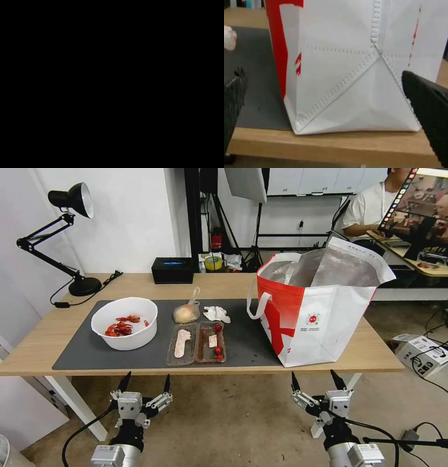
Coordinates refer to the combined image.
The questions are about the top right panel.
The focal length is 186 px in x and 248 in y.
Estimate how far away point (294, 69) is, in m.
0.245
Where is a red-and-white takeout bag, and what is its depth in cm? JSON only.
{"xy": [356, 34], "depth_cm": 22.9}
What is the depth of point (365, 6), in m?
0.220
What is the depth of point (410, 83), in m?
0.114
